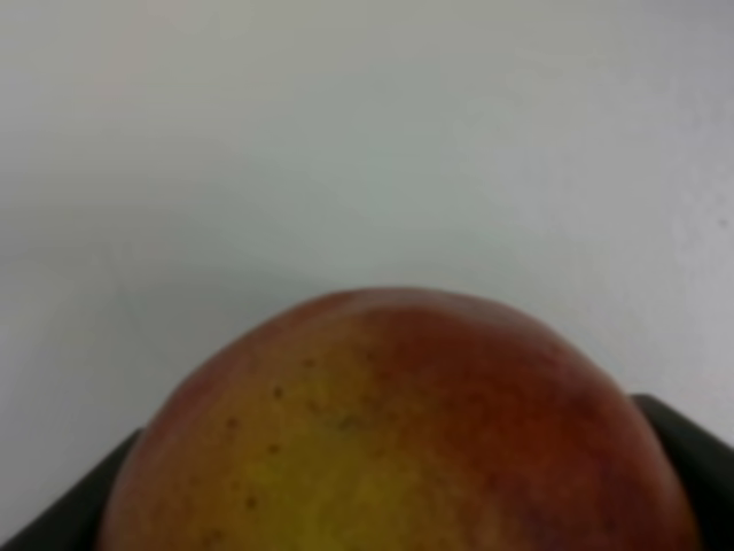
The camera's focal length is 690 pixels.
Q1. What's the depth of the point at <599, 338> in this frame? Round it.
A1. Approximately 0.14 meters.

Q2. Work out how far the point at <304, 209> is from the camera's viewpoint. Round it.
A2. The camera is 0.14 meters from the point at <304, 209>.

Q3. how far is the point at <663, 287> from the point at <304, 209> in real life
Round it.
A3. I'd say 0.07 meters.

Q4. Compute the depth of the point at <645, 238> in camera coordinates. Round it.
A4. 0.14 meters from the camera.

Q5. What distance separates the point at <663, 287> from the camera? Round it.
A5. It's about 0.14 meters away.

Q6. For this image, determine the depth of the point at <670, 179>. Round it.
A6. That's 0.14 meters.

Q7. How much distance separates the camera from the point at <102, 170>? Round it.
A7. Depth: 0.14 meters.

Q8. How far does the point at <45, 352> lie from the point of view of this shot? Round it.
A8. The point at <45, 352> sits about 0.14 meters away.

